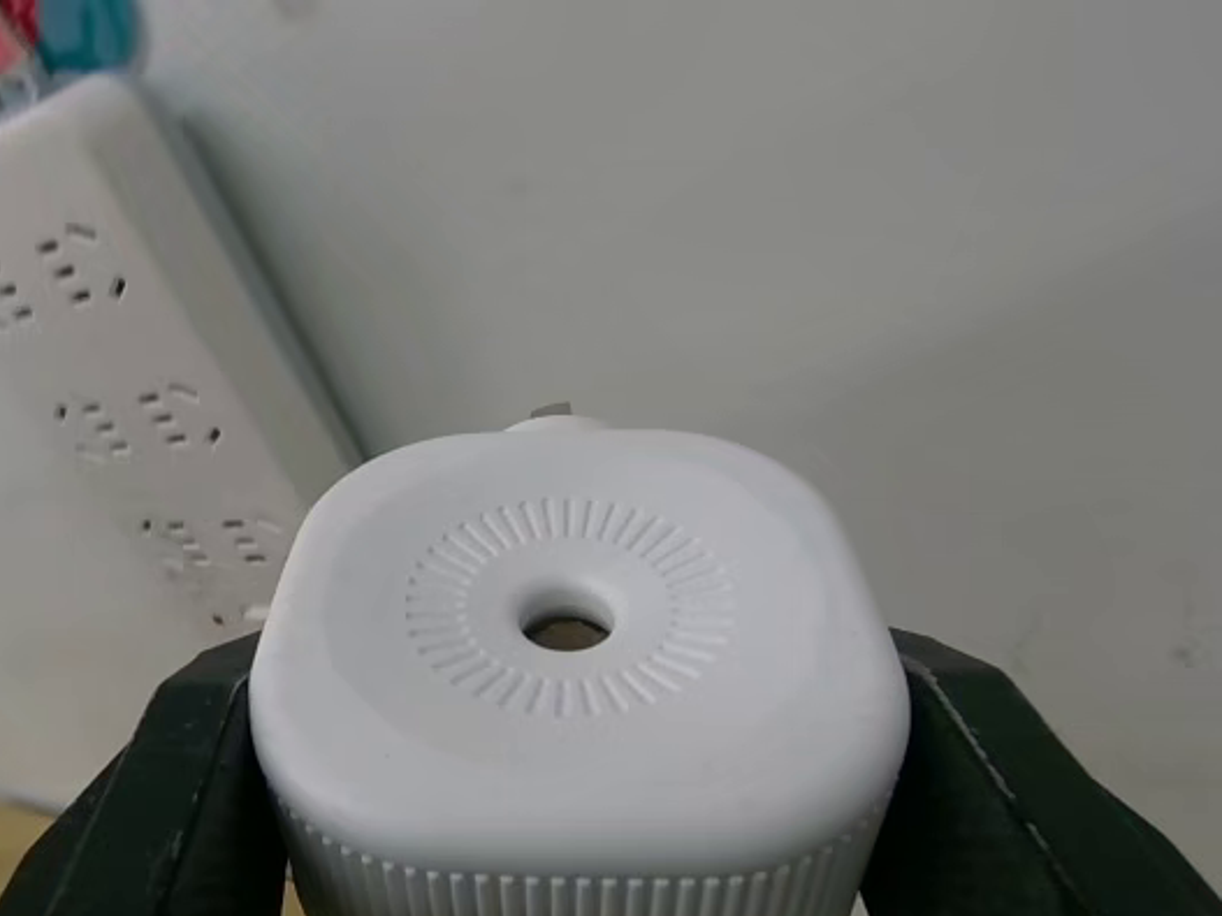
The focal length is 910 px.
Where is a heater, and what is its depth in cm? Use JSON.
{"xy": [571, 699], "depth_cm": 7.4}
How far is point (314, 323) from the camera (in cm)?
26.3
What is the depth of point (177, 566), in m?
0.31
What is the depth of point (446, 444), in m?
0.10
